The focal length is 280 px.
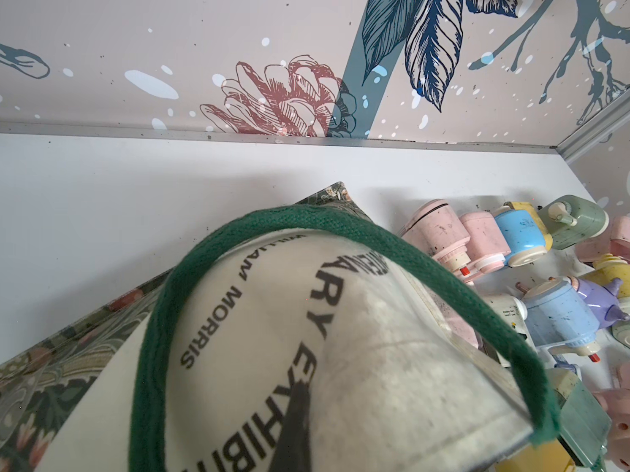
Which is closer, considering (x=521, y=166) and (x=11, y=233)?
(x=11, y=233)

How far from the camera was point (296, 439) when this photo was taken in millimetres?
69

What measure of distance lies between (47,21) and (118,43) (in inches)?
2.61

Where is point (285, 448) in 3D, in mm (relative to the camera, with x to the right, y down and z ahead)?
(-7, 48, 69)

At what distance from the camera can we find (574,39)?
0.496m

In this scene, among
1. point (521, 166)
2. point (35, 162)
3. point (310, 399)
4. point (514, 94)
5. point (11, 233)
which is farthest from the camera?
point (521, 166)

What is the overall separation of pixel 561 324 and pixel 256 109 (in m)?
0.499

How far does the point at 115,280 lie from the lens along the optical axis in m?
0.307

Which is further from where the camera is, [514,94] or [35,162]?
[514,94]

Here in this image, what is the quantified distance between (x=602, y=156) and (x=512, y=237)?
0.520m

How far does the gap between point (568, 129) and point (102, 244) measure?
0.975 m

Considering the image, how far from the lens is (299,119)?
495 millimetres

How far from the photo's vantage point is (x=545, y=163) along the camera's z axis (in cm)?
66.8

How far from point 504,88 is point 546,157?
9.54 inches

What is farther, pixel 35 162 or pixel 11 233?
pixel 35 162

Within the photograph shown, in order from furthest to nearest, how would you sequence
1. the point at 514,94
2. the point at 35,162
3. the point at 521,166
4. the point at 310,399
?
the point at 521,166
the point at 514,94
the point at 35,162
the point at 310,399

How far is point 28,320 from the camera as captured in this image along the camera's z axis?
269mm

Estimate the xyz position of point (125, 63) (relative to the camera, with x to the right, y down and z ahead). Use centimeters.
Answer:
(-24.7, -21.1, 36.2)

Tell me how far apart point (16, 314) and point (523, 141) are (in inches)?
37.35

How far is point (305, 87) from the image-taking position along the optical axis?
0.451 metres

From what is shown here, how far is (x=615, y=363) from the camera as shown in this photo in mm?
442

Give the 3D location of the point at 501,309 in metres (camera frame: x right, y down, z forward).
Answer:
(0.236, 0.087, 0.367)

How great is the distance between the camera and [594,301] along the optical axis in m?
0.382
